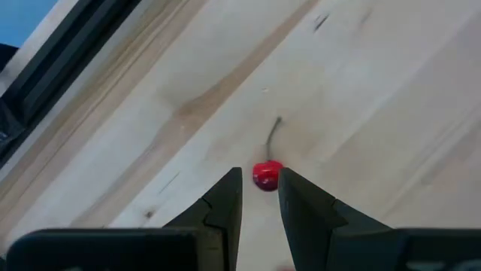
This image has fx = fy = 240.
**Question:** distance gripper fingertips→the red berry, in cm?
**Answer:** approximately 7 cm

